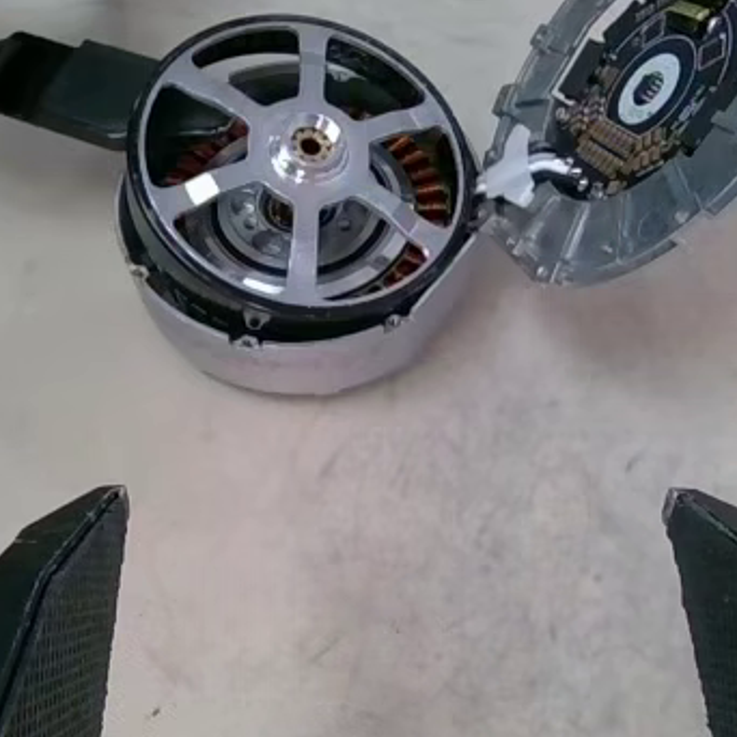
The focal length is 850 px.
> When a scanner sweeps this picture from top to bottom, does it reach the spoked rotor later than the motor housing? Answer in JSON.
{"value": "no"}
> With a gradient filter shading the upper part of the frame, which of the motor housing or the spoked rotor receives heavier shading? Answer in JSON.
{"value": "the spoked rotor"}
